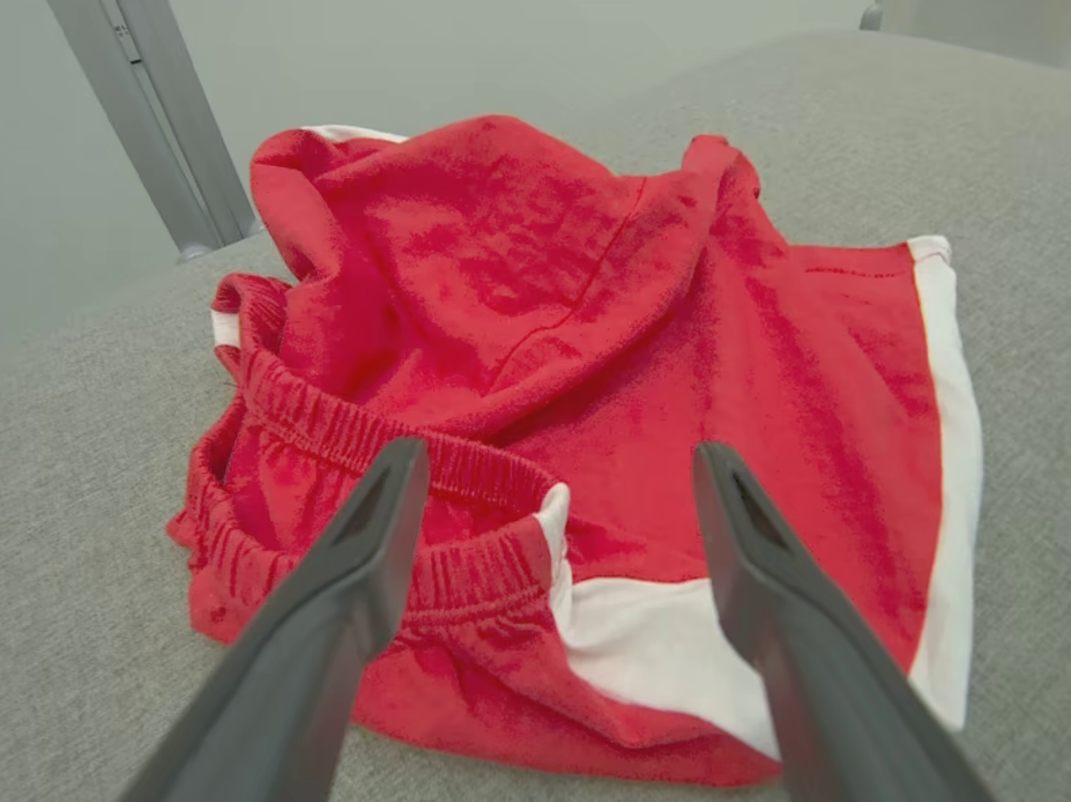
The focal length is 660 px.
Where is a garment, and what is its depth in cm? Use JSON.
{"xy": [539, 272], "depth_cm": 21.9}
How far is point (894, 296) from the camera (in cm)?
24.0
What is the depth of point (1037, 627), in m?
0.167
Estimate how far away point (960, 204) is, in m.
0.305
